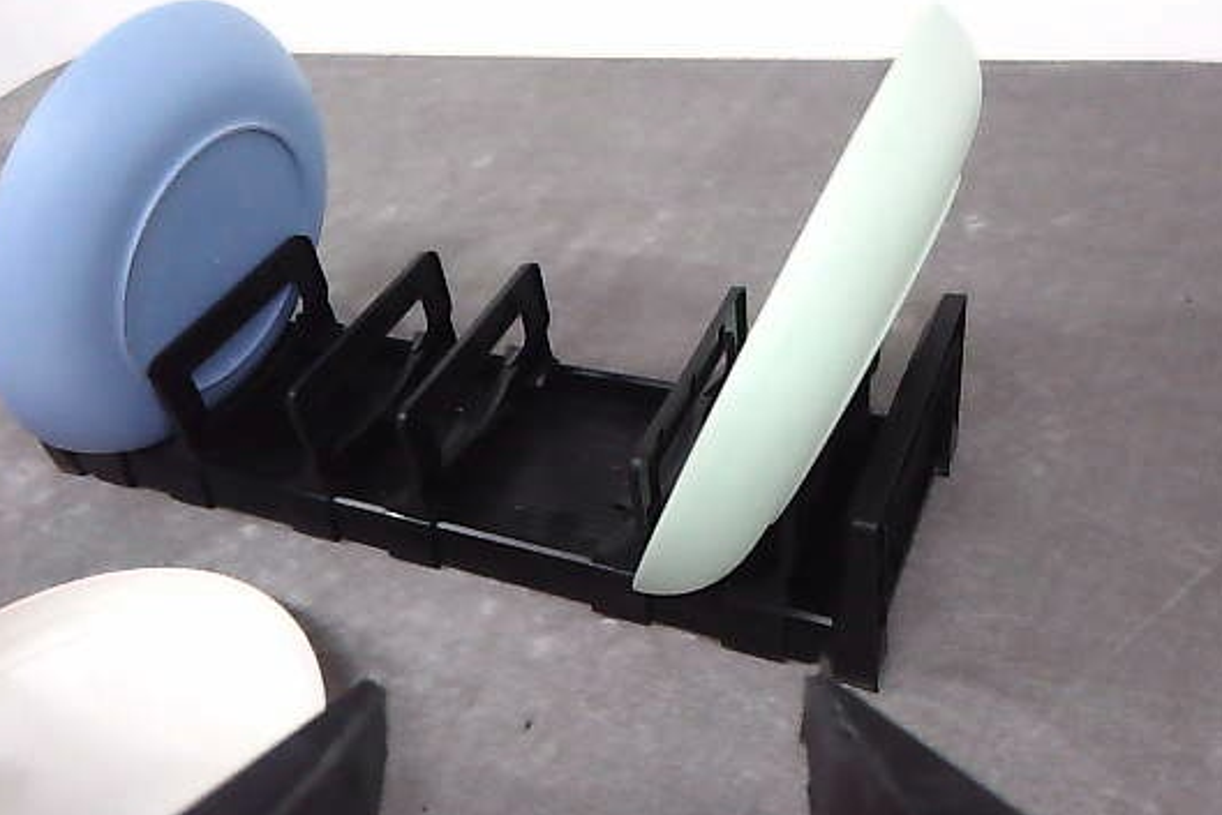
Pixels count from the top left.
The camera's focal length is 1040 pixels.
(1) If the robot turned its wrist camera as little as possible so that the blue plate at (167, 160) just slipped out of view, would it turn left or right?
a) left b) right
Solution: b
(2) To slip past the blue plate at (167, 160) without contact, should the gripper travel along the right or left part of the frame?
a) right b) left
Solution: a
